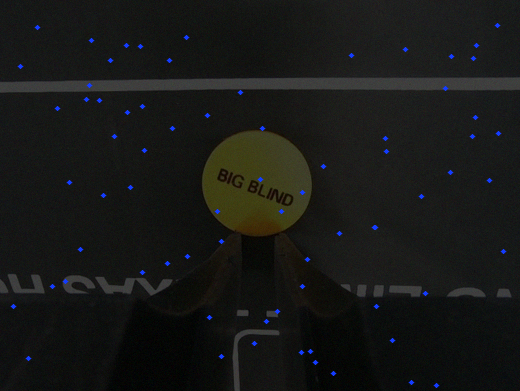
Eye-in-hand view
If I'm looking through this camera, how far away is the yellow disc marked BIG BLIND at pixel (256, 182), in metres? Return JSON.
{"result_m": 0.133}
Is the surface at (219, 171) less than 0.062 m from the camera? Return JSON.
{"result": false}
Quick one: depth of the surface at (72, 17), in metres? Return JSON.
{"result_m": 0.124}
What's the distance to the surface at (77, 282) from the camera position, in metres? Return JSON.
{"result_m": 0.168}
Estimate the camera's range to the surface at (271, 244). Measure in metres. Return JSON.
{"result_m": 0.153}
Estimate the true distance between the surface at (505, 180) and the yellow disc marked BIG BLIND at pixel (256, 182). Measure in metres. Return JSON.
{"result_m": 0.107}
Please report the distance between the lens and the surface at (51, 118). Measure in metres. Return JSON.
{"result_m": 0.138}
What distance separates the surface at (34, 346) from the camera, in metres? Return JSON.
{"result_m": 0.030}
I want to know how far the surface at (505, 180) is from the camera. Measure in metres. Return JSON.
{"result_m": 0.135}
